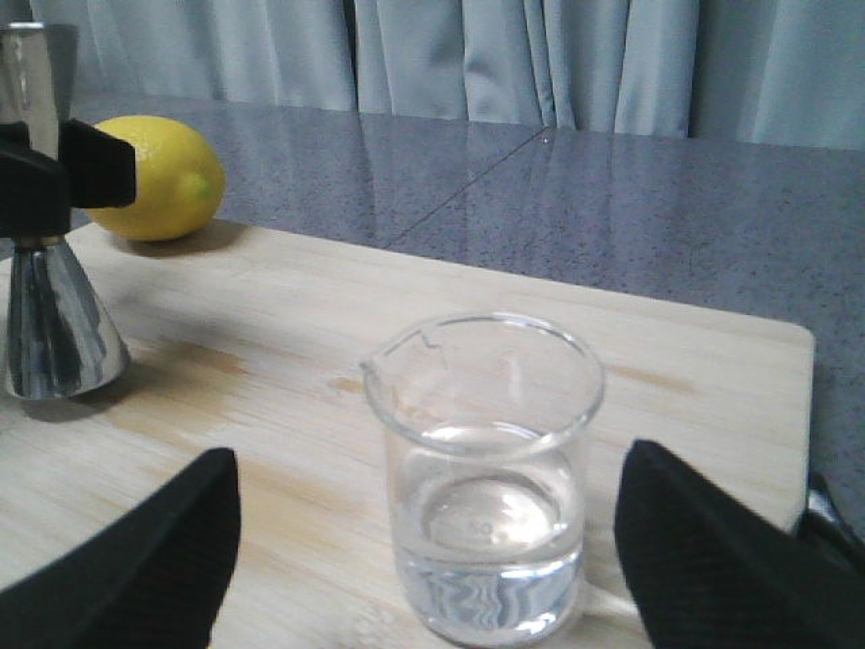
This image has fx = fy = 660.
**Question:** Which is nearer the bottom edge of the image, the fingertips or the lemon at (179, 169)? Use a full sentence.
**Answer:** The fingertips are closer to the bottom edge than the lemon at (179, 169).

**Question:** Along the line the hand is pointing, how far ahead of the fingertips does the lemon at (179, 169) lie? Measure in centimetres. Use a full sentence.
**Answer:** Only counting the approach direction, the lemon at (179, 169) is forward of the fingertip plane by 22.7 cm.

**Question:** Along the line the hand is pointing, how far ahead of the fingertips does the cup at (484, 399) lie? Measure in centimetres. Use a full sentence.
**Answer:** Only counting the approach direction, the cup at (484, 399) is forward of the fingertip plane by 3.7 cm.

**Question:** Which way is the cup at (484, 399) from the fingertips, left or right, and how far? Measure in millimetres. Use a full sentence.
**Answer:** For the fingers to line up with the cup at (484, 399), the hand should shift 11 mm to the right.

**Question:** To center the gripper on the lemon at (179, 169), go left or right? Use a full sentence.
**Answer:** The side of the gripper that the lemon at (179, 169) is on is the left.

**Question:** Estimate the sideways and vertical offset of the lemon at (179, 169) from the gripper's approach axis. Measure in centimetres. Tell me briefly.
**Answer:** Move 12.2 cm to the left and 2.2 cm up.

